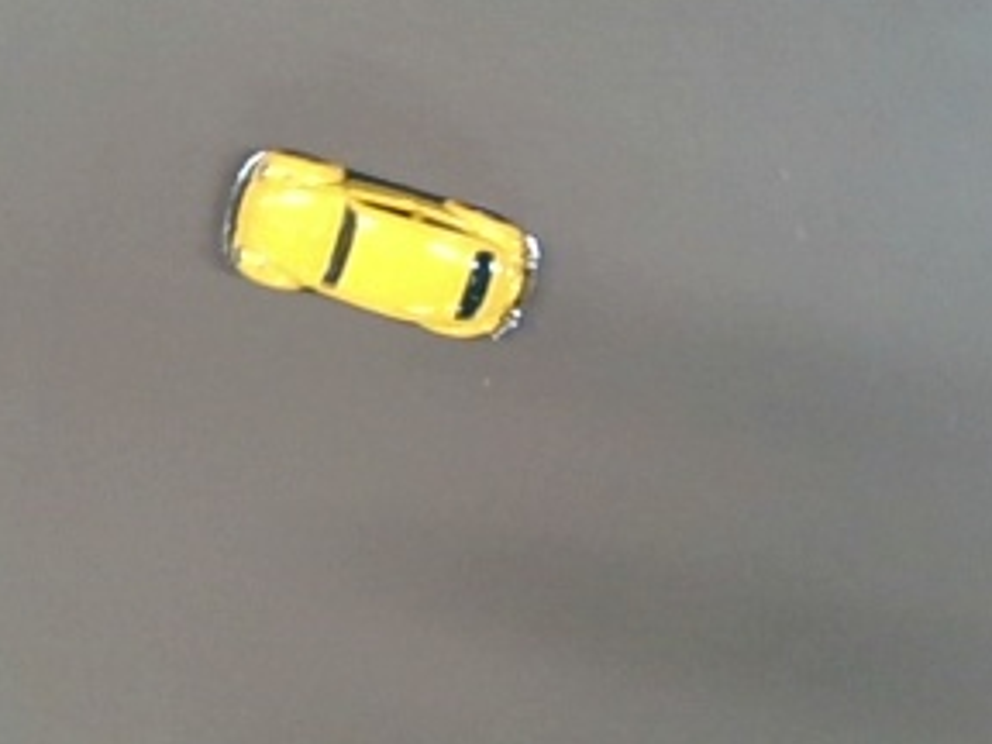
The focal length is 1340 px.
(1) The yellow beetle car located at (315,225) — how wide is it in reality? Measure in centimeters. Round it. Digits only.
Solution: 5
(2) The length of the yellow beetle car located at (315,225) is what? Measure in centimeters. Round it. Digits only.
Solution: 11
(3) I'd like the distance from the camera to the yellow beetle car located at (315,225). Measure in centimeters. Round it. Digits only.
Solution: 47
